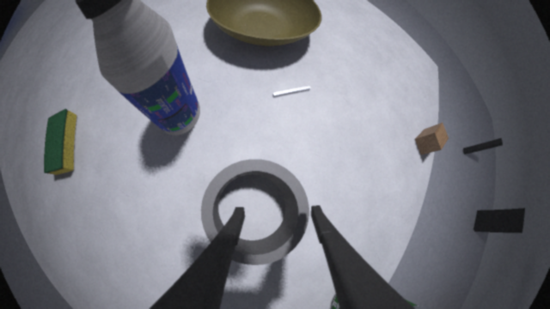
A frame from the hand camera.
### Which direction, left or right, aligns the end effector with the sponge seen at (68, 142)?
left

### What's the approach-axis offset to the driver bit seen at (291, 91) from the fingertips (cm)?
12 centimeters

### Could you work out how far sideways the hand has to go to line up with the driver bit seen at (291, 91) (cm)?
2 centimeters right

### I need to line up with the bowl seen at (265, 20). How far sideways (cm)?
2 centimeters left

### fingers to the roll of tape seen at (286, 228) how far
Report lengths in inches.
2 inches

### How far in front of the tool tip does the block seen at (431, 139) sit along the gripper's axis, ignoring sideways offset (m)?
0.11 meters

